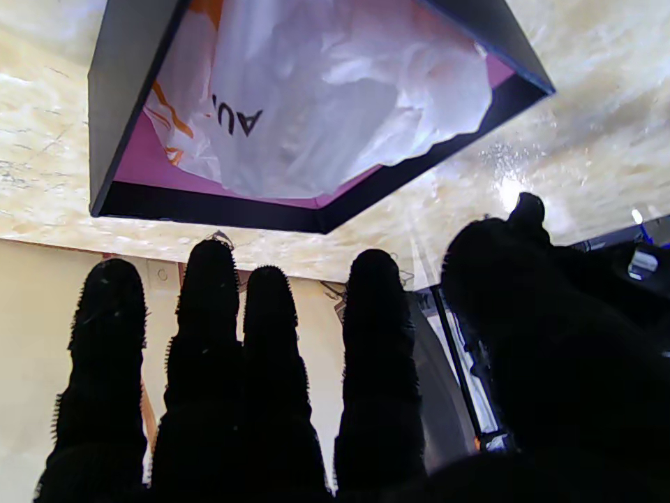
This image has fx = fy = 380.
Input: Depth estimate for pixel x=599, y=230, please.
a) 770 millimeters b) 359 millimeters
Output: a)
Input: How far are pixel x=541, y=172 and pixel x=599, y=230 from each other?
a) 205 millimeters b) 137 millimeters c) 306 millimeters d) 457 millimeters
Output: d)
Input: Compute the norm of the vector from pixel x=21, y=75 to pixel x=70, y=52.
a) 14 millimeters b) 29 millimeters
Output: b)
Input: Between pixel x=70, y=52 and pixel x=655, y=293, which is nearer the lens?
a) pixel x=655, y=293 b) pixel x=70, y=52
Output: b)
Input: So how far away from us is pixel x=64, y=450 in this picture?
a) 191 millimeters b) 77 millimeters c) 121 millimeters
Output: b)
Input: Next: pixel x=21, y=75 or pixel x=541, y=172, which is closer to the camera?
a) pixel x=21, y=75 b) pixel x=541, y=172
Output: a)
